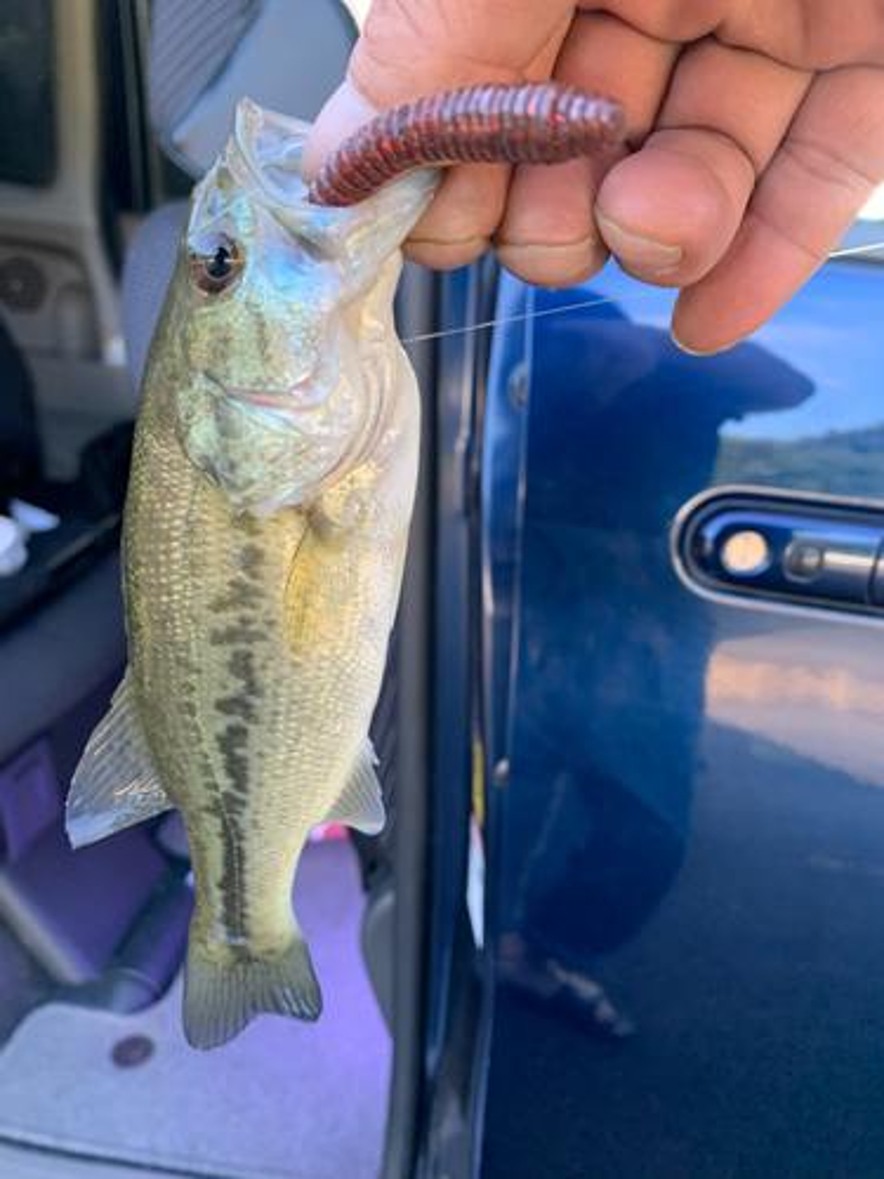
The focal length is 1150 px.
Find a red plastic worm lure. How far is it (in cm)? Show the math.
Pixel: (472, 135)
Endpoints: (324, 166), (621, 107)
Size in the image = sqrt((621 - 324)**2 + (166 - 107)**2) = 303 px
Physical size ~ 5.3 cm
Distance = focal length * physical size / size in the image = 1150 * 5.3 / 303 = 20.1 cm
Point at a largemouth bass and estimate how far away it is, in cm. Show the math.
Pixel: (260, 560)
Endpoints: (218, 1041), (295, 121)
Size in the image = sqrt((295 - 218)**2 + (1041 - 121)**2) = 923 px
Physical size ~ 22.4 cm
Distance = focal length * physical size / size in the image = 1150 * 22.4 / 923 = 27.9 cm
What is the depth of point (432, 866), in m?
0.389
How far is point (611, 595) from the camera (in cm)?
32.4
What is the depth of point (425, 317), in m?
0.341
